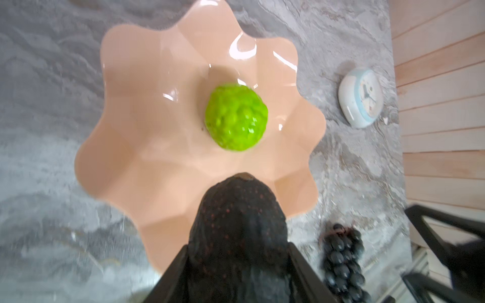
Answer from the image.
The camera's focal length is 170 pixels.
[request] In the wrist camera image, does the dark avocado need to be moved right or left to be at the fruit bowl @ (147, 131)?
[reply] left
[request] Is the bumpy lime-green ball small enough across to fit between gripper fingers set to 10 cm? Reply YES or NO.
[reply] YES
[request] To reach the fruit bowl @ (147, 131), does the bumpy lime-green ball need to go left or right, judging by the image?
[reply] left
